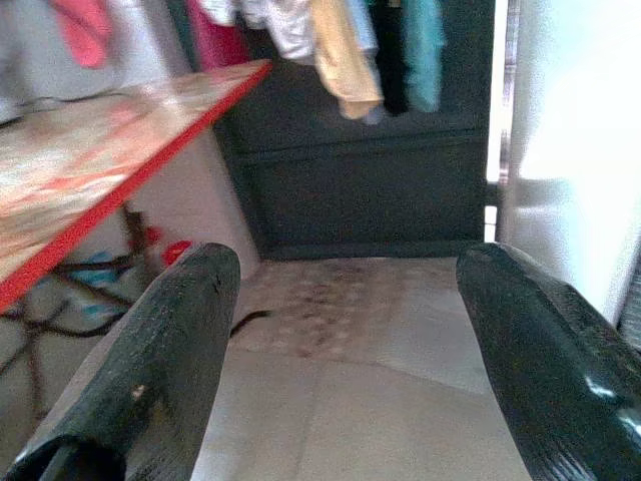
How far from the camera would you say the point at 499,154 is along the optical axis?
1067mm

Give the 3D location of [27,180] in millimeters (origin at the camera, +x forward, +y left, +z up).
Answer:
(538, 392, 80)

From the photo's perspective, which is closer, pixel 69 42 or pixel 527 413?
pixel 527 413

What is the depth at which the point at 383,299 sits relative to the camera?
1.212 meters

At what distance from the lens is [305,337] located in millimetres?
1165

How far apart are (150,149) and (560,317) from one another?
527mm

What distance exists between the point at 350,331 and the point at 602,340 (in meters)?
1.106

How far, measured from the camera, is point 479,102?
3.328 ft

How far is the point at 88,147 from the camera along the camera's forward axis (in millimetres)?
600

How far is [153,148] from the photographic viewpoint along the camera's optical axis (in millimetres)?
512

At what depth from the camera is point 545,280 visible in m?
0.077

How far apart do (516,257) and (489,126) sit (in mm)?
1067

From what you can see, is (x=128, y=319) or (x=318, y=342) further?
(x=318, y=342)

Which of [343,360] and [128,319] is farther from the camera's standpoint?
[343,360]

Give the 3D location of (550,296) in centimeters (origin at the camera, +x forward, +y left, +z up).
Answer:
(7.2, -4.0, -1.0)

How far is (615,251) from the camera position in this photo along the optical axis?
477 millimetres

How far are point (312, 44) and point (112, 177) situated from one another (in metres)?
0.509
